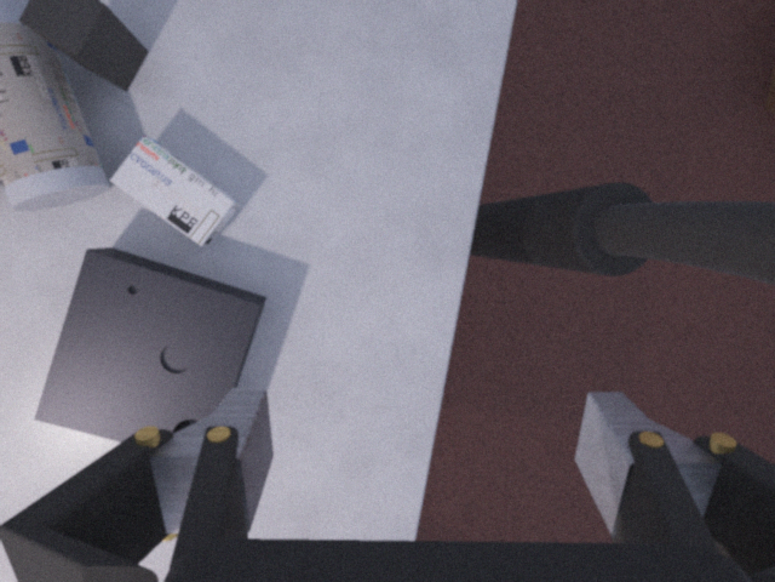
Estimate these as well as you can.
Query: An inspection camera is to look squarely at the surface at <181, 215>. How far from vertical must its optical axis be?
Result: 0 degrees
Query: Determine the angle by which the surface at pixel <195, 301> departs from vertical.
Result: 90 degrees
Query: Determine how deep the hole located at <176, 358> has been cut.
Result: 0.004m
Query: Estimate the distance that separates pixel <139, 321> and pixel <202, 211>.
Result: 0.102m
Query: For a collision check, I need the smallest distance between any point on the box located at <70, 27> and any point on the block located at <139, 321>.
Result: 0.132m
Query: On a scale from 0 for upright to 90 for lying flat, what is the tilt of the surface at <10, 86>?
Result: 76 degrees
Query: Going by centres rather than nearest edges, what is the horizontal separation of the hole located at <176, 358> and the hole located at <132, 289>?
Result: 0.064m
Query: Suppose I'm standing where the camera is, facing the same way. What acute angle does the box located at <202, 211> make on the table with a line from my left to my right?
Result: 38 degrees
